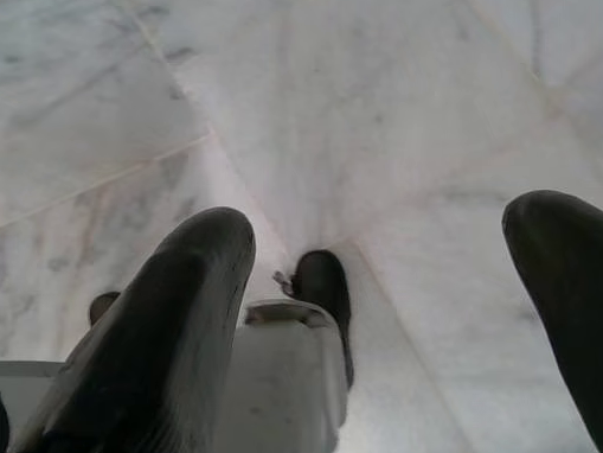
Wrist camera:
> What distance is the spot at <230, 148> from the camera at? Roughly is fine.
64 centimetres
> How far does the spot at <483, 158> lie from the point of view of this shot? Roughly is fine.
60 centimetres
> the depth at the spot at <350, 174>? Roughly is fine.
62 centimetres
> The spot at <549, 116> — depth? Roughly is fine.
59 centimetres
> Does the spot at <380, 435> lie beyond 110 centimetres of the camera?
No
